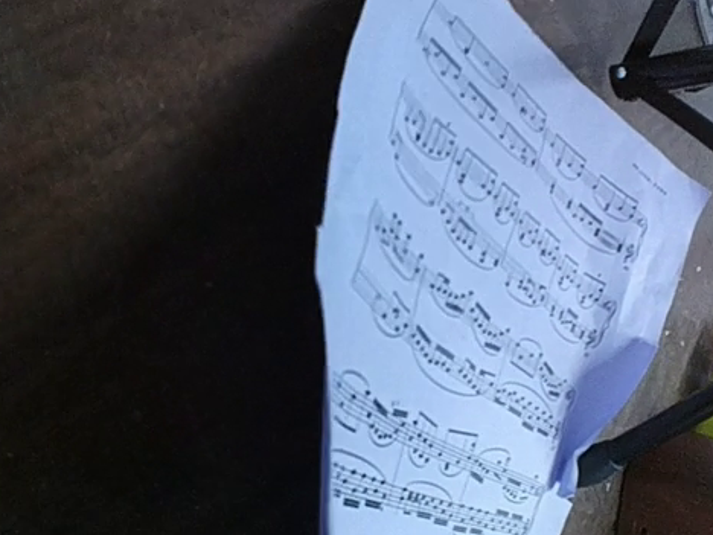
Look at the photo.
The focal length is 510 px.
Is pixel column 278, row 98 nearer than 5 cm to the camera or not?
nope

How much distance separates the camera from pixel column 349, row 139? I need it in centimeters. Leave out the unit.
14.2

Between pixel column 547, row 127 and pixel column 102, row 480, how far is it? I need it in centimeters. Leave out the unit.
20.5

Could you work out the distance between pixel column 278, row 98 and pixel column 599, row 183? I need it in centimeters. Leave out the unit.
16.4

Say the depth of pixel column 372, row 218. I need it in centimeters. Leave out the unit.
14.5

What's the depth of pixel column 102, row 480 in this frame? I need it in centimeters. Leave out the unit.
9.7

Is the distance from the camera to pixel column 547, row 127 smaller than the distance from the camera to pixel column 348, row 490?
nope

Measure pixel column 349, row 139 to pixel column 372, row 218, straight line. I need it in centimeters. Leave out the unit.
2.3

